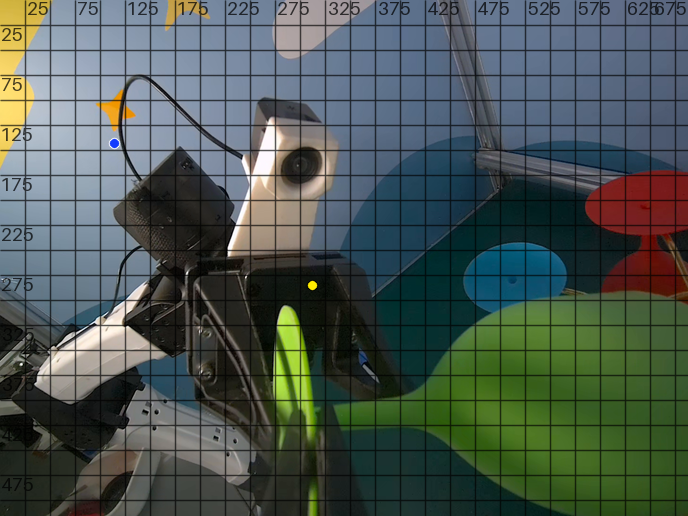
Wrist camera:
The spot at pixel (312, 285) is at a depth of 182 mm.
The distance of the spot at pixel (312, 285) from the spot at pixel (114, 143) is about 563 mm.
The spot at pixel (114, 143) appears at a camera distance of 522 mm.
